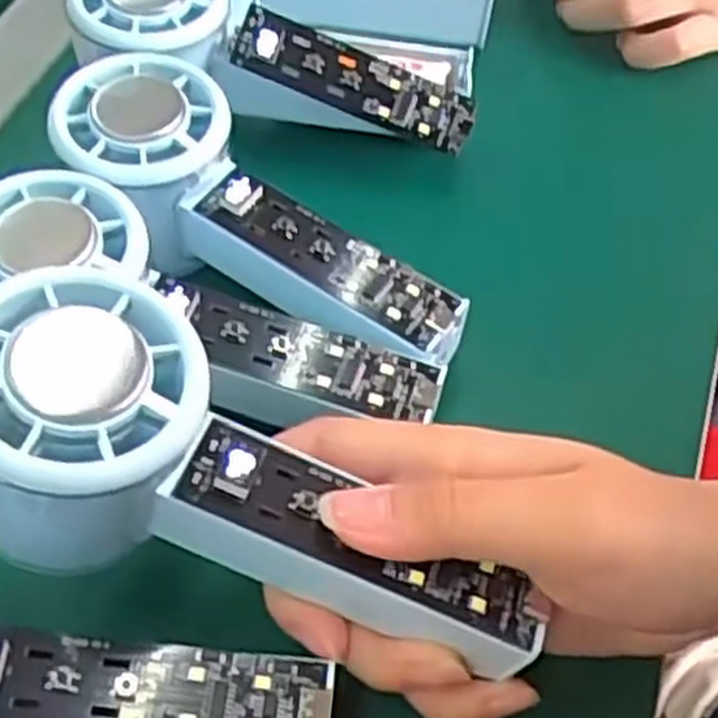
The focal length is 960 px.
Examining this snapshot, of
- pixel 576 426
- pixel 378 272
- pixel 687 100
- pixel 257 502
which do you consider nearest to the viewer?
pixel 257 502

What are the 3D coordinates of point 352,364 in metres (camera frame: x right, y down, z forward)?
(-0.002, 0.002, 0.291)

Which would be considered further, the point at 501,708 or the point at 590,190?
the point at 590,190

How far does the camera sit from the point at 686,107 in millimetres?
424

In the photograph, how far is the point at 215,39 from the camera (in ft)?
1.172

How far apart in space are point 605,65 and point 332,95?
0.134 metres

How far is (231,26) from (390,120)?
7.3 cm

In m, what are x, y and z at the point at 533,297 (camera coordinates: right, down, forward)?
(0.093, -0.033, 0.508)

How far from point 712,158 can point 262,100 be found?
0.215 meters

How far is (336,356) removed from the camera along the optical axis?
0.956 ft

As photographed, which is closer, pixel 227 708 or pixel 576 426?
pixel 227 708

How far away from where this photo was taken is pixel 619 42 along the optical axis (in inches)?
16.18

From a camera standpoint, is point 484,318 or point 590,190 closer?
point 590,190

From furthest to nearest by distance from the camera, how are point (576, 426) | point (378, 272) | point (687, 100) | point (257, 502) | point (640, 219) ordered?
point (576, 426) > point (640, 219) > point (687, 100) > point (378, 272) > point (257, 502)

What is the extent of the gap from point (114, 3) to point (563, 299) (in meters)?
0.271

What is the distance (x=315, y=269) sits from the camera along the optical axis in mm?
311

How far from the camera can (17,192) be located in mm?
297

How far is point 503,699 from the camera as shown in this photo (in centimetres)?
24.0

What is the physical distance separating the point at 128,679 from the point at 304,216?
0.156m

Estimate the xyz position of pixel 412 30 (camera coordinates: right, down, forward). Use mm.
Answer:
(23, -141, 413)

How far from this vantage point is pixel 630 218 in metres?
0.472

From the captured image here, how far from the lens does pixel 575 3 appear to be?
412 mm

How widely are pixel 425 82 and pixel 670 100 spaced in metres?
0.131
